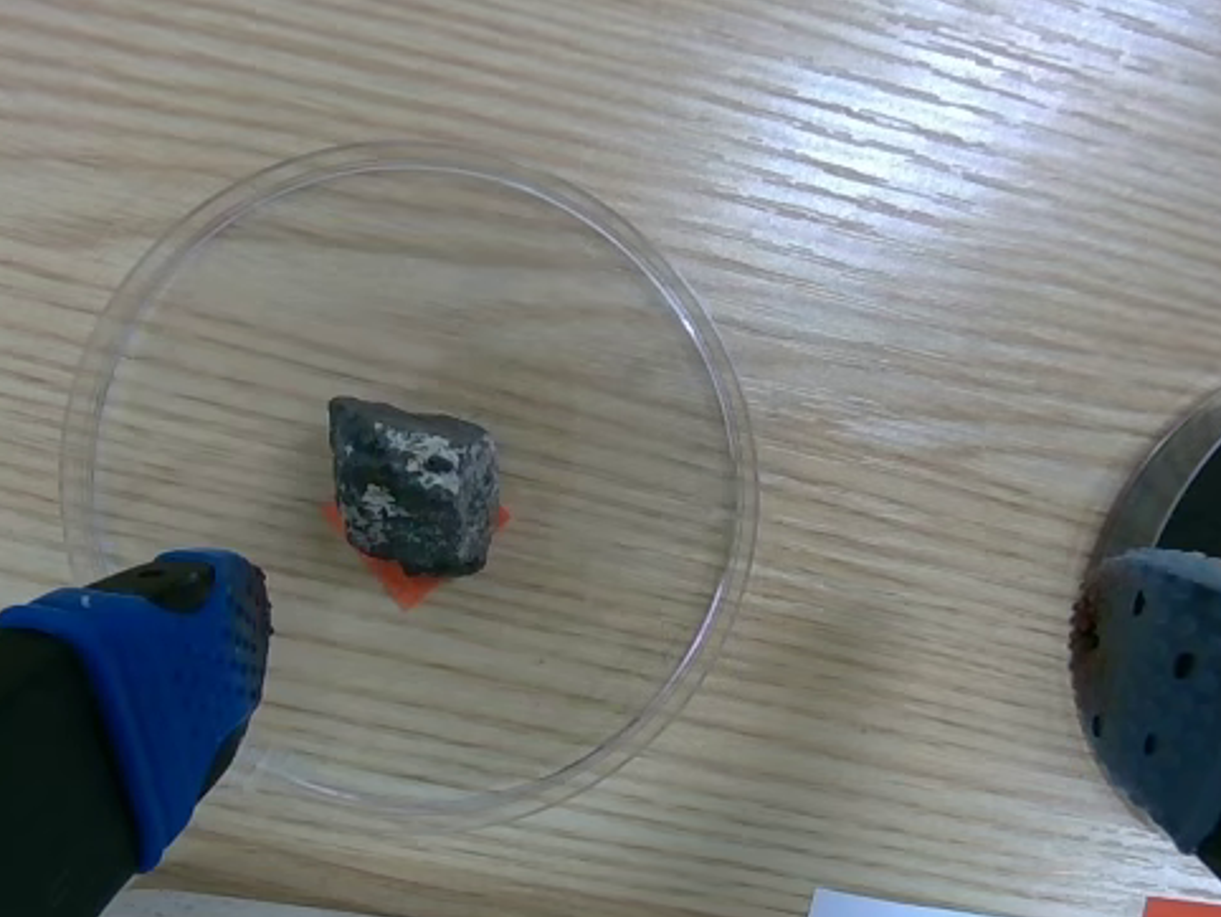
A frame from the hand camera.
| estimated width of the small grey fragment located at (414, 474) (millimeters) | 21 |
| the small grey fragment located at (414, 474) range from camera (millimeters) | 118 |
